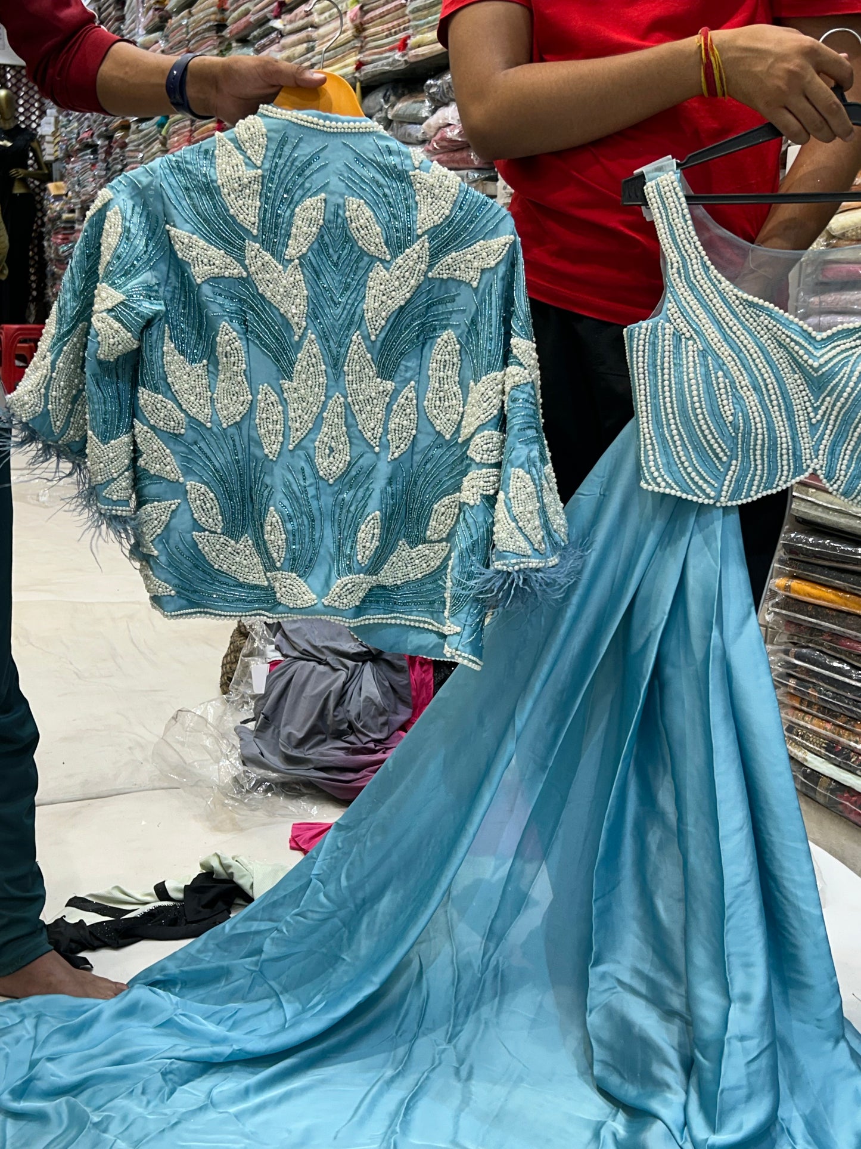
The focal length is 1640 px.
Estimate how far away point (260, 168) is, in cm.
175.4
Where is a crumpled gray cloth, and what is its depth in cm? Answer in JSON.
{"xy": [328, 708], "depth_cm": 285.8}
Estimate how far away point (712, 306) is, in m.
1.728
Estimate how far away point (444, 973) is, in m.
1.943
